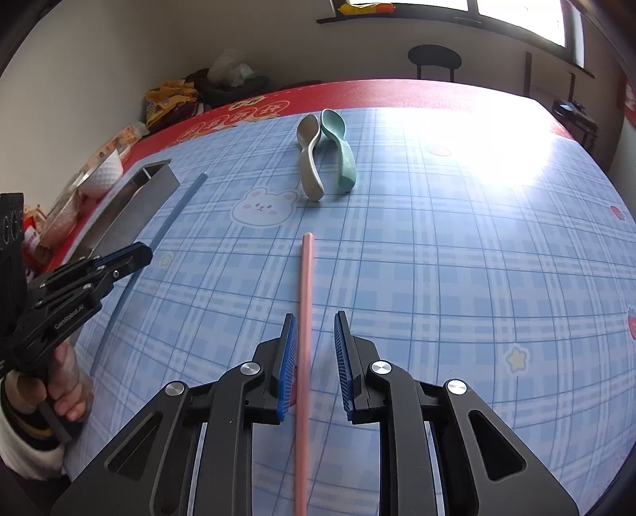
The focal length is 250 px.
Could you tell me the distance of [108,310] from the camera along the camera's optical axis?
19.0 centimetres

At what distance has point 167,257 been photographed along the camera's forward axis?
0.209m

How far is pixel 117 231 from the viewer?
22.1 cm

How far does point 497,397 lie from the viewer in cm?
8.8

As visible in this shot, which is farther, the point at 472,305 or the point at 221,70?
the point at 221,70

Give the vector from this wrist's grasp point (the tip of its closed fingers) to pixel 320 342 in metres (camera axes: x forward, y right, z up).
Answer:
(0.004, 0.003, -0.008)

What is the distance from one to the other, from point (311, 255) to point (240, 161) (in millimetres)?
193

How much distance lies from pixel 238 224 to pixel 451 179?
196mm

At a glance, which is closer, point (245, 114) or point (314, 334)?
point (314, 334)

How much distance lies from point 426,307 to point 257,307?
105 millimetres

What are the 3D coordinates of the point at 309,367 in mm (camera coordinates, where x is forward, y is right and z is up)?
(126, -2, -57)

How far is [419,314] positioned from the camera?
0.422ft

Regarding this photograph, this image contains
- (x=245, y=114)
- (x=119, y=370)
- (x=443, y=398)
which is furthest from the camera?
(x=245, y=114)

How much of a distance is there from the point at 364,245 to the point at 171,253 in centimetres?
17.9

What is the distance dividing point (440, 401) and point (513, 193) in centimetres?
20.3

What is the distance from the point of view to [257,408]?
2.52 inches

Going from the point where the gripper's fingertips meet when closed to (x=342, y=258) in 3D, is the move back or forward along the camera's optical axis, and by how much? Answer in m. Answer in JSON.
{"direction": "forward", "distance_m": 0.034}

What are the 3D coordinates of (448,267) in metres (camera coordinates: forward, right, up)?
(0.140, 0.086, -0.002)

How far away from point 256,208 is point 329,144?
0.120 metres

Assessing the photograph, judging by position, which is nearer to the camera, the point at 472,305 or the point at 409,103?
the point at 472,305

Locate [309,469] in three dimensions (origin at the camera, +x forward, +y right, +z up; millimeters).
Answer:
(92, -2, -104)

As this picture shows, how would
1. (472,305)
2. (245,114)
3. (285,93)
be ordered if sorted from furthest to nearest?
(285,93) > (245,114) > (472,305)

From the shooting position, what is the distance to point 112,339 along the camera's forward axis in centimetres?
16.7

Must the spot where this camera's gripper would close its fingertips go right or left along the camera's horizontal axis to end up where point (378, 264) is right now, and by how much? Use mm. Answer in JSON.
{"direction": "right", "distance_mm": 40}

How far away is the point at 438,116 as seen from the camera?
26.4 centimetres

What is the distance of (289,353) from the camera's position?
9.5 centimetres

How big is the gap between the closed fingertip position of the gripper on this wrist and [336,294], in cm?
2.9
